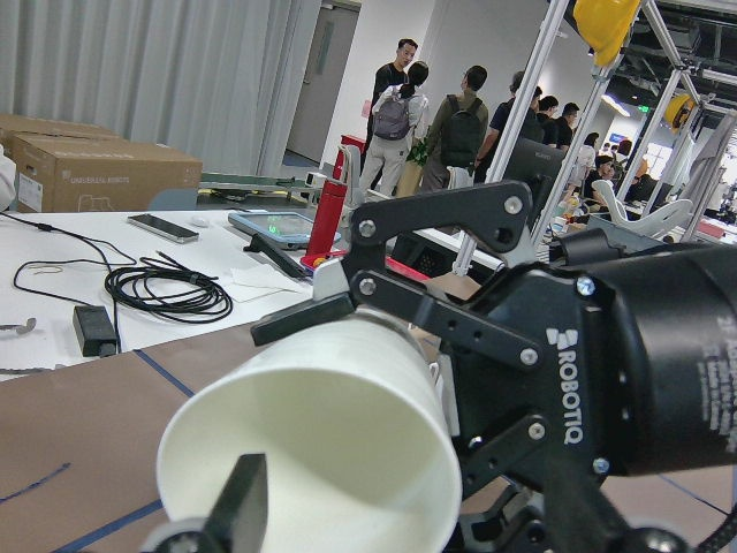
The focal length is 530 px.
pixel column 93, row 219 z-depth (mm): 1264
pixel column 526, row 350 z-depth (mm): 171
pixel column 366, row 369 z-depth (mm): 127
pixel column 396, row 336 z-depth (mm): 177
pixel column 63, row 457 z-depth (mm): 507
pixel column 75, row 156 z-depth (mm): 2620
